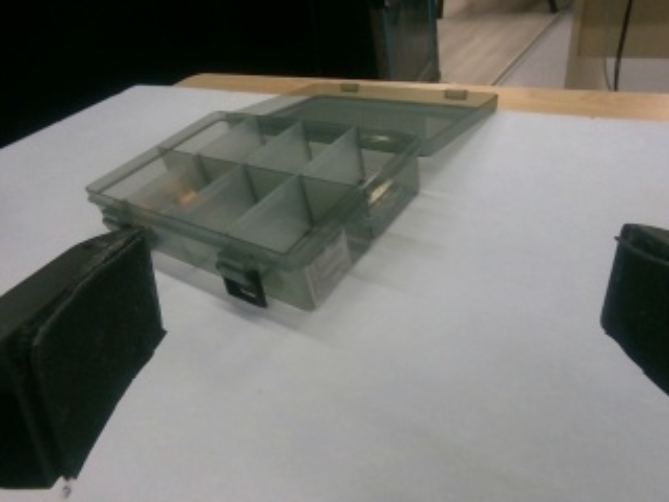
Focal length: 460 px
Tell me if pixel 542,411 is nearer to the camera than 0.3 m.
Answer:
Yes
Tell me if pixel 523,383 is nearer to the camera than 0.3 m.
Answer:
Yes
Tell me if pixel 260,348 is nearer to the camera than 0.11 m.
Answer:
No
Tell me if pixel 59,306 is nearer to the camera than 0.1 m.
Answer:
Yes
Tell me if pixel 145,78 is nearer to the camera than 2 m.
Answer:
Yes
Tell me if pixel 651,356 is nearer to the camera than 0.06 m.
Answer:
No
